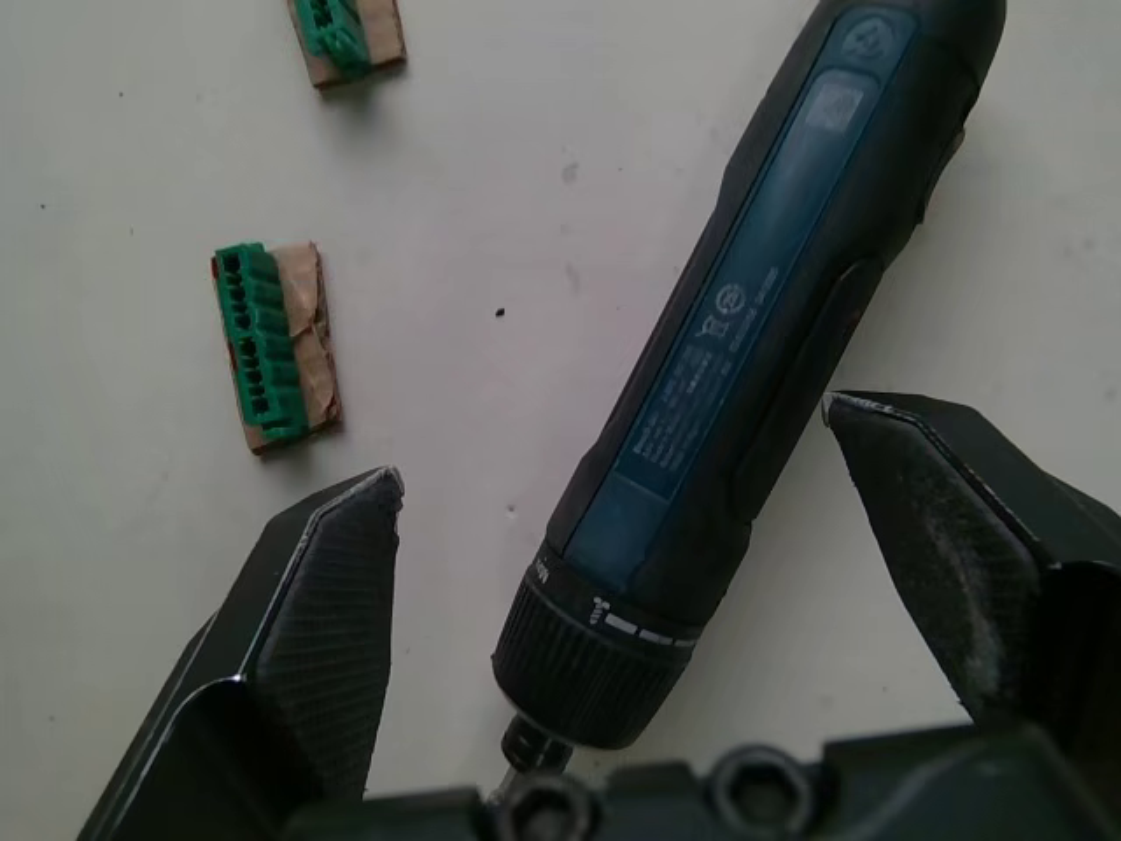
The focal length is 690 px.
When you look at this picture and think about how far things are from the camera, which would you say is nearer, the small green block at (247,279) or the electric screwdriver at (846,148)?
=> I'd say the electric screwdriver.
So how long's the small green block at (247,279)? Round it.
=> It's 2 inches long.
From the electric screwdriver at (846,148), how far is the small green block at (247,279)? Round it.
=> 5 inches or so.
